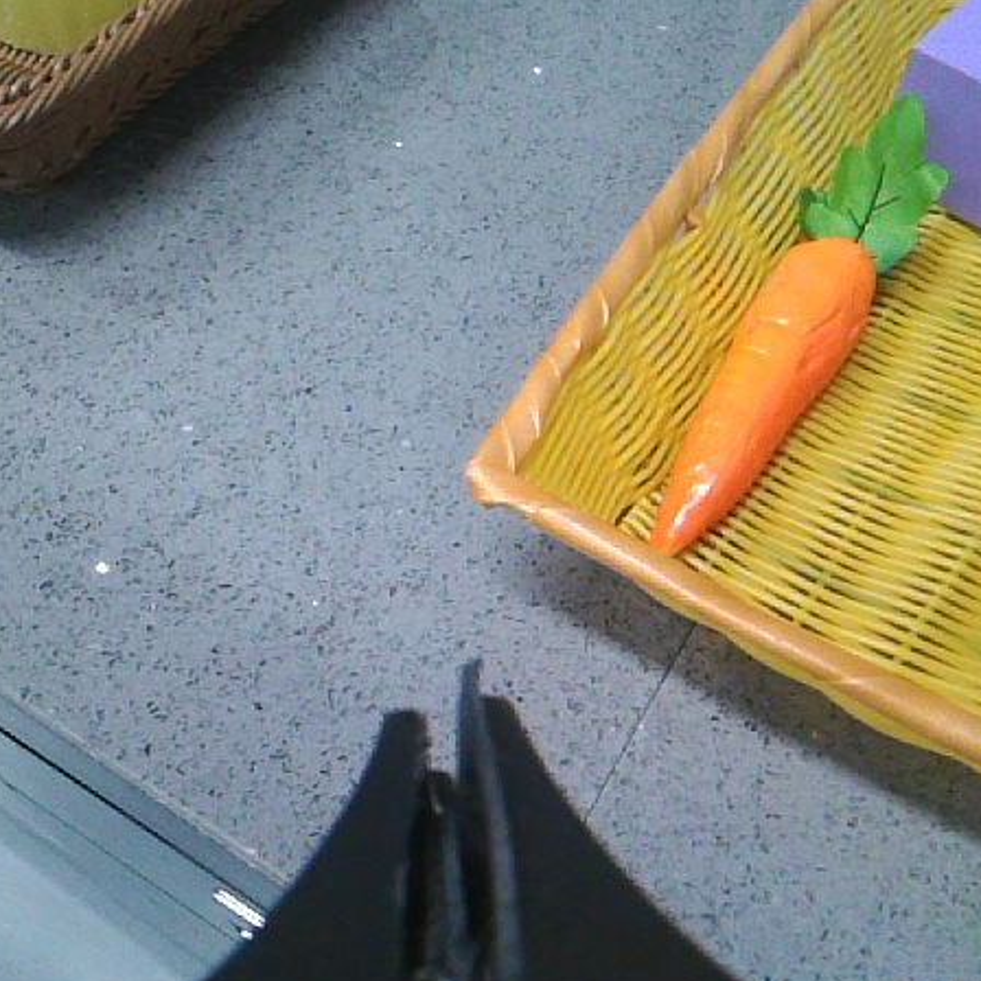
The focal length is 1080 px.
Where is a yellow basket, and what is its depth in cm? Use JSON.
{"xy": [883, 566], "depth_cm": 35.3}
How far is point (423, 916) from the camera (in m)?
0.083
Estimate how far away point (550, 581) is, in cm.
35.8
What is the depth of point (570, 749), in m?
0.326
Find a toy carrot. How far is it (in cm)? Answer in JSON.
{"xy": [804, 322], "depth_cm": 36.7}
